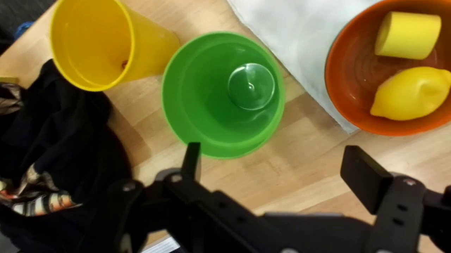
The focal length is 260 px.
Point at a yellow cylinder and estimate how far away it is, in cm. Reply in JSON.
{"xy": [409, 35], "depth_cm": 21.1}
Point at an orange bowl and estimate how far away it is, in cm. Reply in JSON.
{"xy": [352, 87], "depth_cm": 26.6}
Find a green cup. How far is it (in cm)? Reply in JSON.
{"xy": [208, 102], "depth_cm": 25.3}
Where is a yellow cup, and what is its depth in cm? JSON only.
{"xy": [155, 49], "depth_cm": 25.6}
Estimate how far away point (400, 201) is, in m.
0.095
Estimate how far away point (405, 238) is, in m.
0.075
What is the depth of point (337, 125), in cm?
30.3
